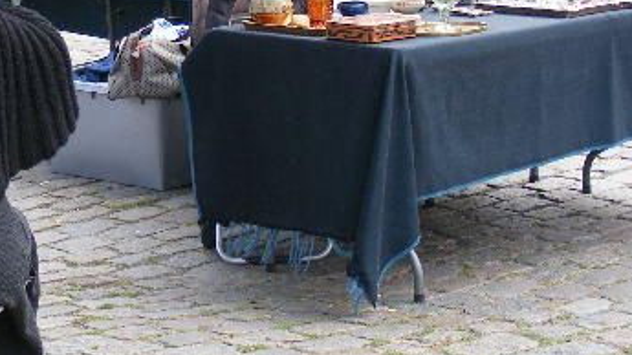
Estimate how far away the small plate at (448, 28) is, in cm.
594.3
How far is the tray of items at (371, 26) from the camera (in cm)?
579.7
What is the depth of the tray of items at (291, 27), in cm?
602.0
